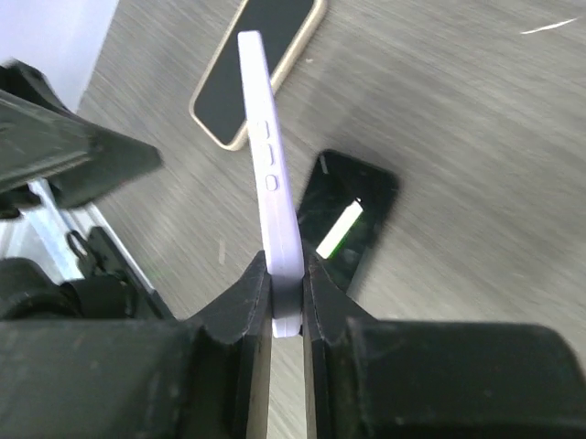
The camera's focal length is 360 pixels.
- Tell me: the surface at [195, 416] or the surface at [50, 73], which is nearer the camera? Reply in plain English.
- The surface at [195, 416], it seems.
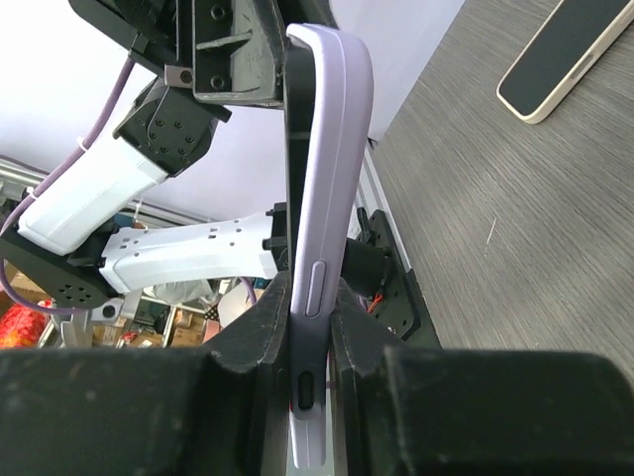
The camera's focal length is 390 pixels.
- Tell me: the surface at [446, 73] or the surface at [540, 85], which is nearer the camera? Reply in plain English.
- The surface at [540, 85], it seems.
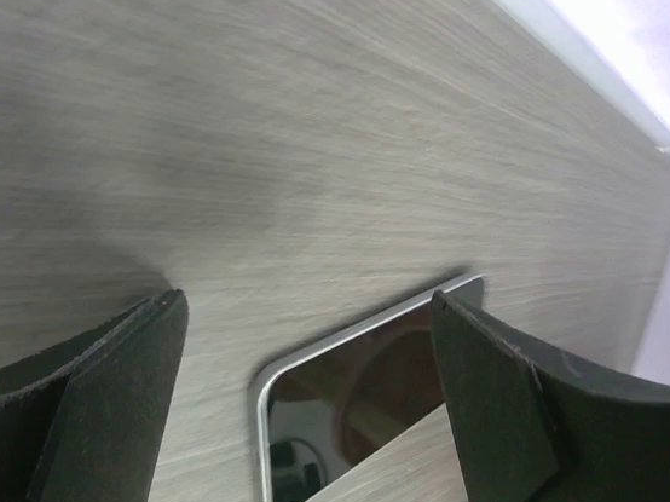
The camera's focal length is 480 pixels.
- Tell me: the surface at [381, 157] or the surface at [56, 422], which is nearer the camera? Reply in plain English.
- The surface at [56, 422], it seems.
